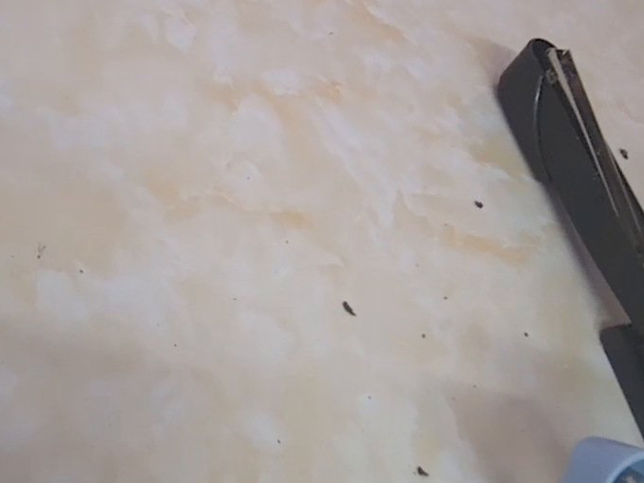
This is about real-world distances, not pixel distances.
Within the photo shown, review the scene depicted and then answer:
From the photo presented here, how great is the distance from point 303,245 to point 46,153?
4.16 inches

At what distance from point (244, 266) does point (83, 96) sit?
88mm

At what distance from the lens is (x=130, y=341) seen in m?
0.208

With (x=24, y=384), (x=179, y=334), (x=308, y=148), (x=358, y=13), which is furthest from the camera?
(x=358, y=13)

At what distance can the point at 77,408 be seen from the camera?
0.189 metres

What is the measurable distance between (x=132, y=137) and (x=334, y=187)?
90mm

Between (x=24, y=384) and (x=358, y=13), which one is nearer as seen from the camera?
(x=24, y=384)

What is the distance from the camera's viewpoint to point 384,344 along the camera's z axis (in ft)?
0.860

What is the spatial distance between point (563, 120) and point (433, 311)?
121mm

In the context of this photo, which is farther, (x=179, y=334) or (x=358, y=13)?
(x=358, y=13)

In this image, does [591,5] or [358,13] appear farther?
[591,5]

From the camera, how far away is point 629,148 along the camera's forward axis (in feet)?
1.353

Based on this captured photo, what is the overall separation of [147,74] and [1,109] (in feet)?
0.208

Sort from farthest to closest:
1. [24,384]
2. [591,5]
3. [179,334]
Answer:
[591,5]
[179,334]
[24,384]

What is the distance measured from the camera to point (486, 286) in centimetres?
30.5

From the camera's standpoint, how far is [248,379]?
224 mm

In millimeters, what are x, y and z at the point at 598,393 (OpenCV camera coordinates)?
(118, 65, 310)

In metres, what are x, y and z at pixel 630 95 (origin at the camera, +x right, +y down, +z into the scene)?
(0.176, -0.078, 0.439)

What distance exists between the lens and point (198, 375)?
0.705 ft

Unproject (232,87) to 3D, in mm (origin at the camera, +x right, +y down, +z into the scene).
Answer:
(-41, -62, 284)

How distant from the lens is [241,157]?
268 millimetres

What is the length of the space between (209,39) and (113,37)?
44 millimetres

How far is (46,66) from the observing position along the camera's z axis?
24.0 cm
